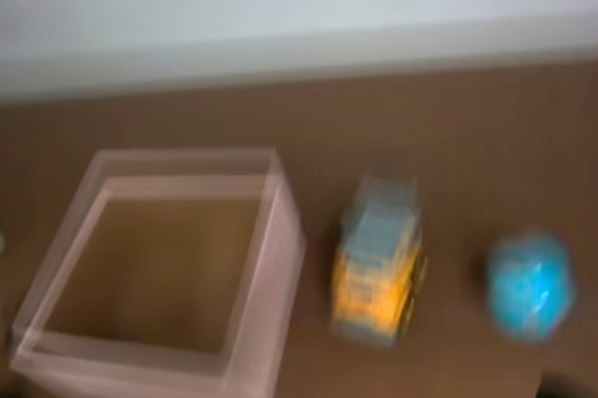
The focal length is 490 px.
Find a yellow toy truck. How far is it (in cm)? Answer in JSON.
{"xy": [381, 261], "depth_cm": 38.6}
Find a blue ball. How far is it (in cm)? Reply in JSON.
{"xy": [532, 279], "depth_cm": 35.8}
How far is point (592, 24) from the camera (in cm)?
55.3
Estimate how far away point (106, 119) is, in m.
0.725
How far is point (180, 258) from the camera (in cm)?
52.8
